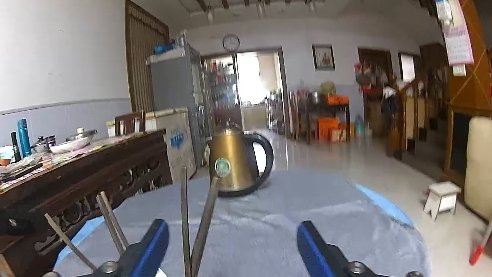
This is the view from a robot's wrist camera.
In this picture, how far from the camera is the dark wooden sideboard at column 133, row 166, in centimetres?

Somewhere near 84.6 cm.

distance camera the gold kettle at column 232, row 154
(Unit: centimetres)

I'd estimate 65.9 cm.

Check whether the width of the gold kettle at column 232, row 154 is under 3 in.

no

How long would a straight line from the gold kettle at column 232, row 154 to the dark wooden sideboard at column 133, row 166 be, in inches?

About 17.4 in, straight-line.

